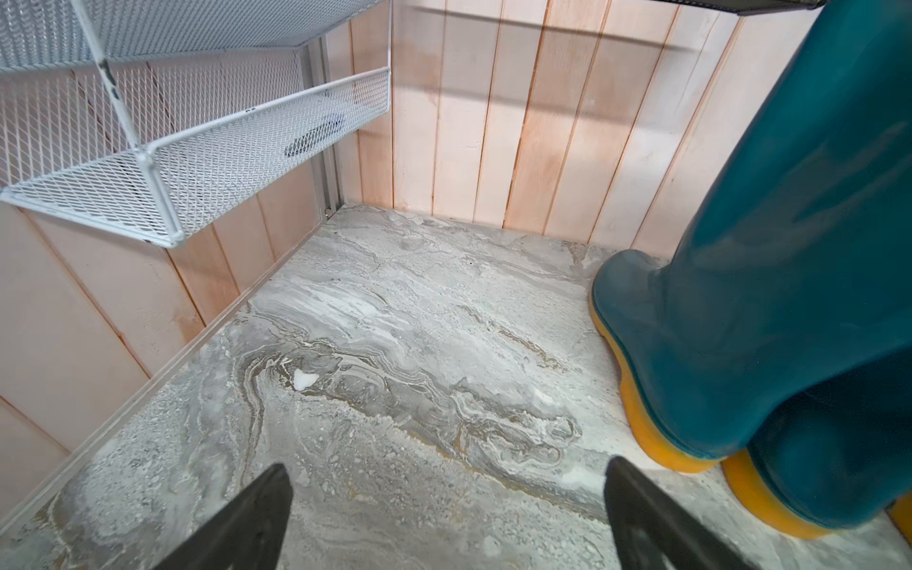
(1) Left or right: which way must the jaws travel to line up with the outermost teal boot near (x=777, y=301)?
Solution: right
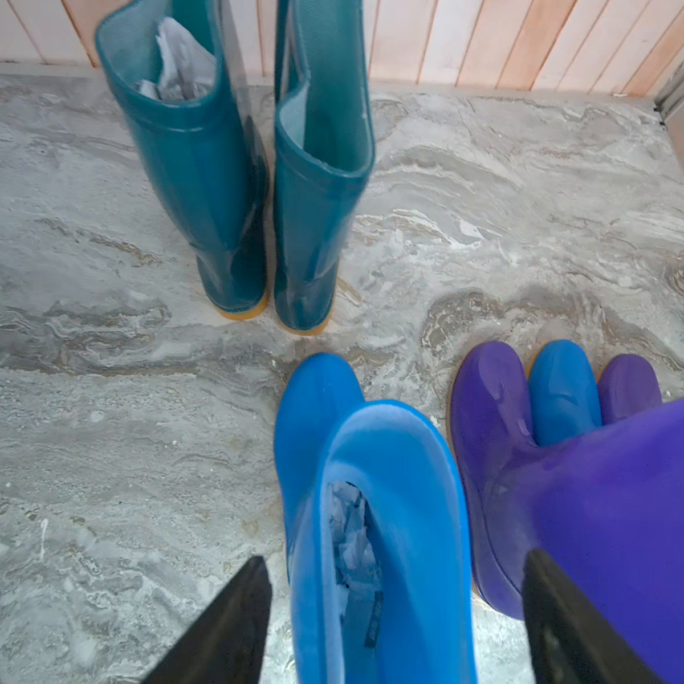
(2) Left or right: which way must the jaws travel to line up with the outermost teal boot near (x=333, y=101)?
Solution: left
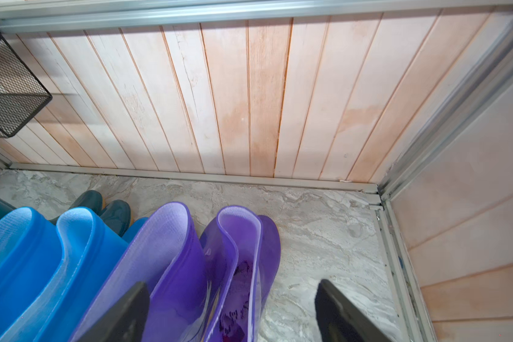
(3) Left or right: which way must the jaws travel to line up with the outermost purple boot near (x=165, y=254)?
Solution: left
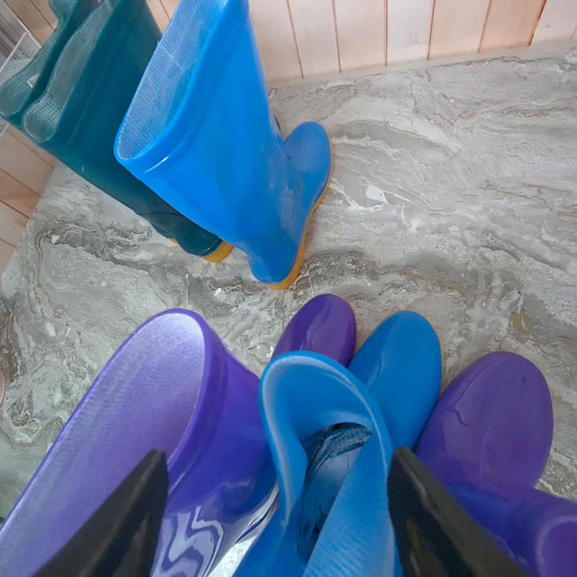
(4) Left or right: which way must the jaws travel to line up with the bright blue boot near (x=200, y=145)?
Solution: left
